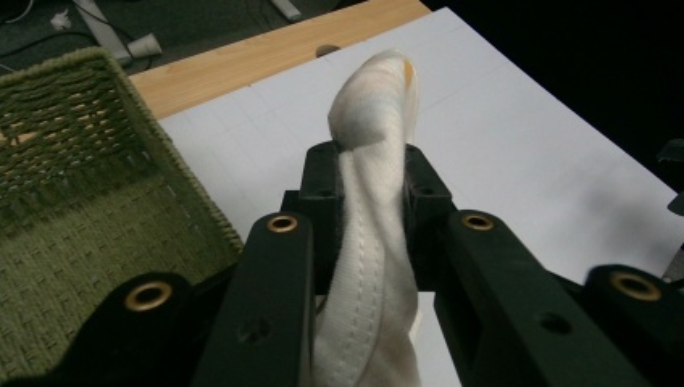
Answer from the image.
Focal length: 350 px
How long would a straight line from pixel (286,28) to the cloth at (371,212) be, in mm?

around 523 mm

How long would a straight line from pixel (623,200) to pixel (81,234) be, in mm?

around 631 mm

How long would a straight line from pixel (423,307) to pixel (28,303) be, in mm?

around 334 mm

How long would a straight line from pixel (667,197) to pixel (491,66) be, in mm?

around 310 mm

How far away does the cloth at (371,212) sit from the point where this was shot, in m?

around 0.091 m

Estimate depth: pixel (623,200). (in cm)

around 46.8 cm

